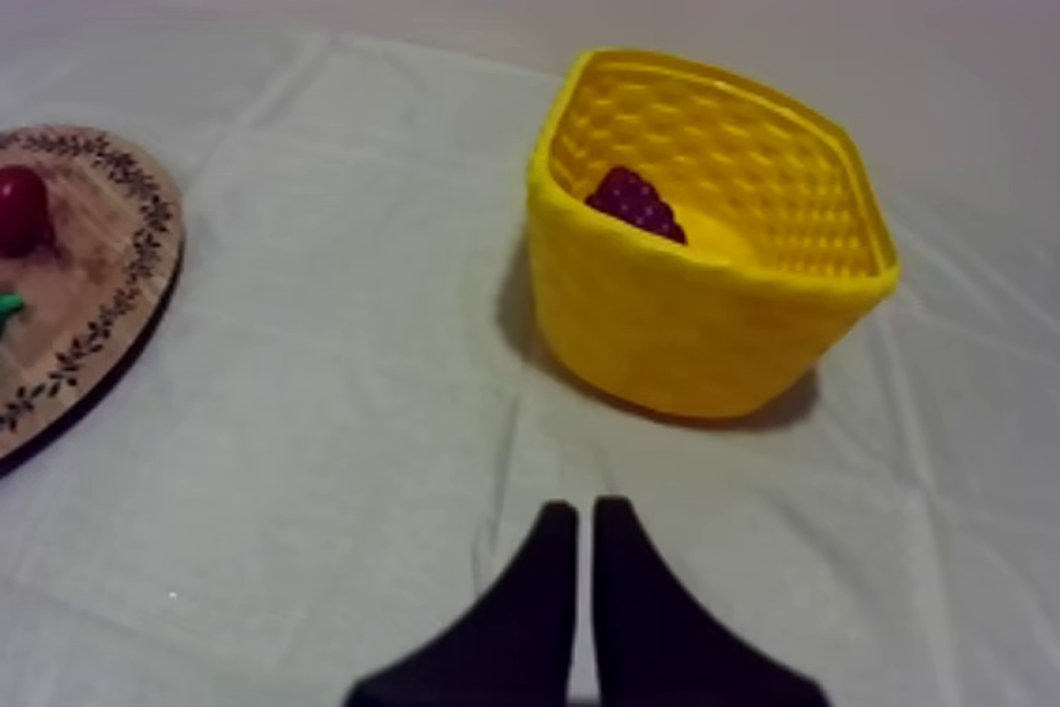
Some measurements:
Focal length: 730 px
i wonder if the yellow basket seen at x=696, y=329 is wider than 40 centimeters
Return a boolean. false
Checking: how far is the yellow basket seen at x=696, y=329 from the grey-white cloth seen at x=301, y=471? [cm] 17.7 centimeters
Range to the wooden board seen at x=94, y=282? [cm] 31.0 centimeters
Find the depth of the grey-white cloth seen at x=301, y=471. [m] 0.285 meters
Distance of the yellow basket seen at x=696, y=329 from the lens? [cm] 30.6 centimeters
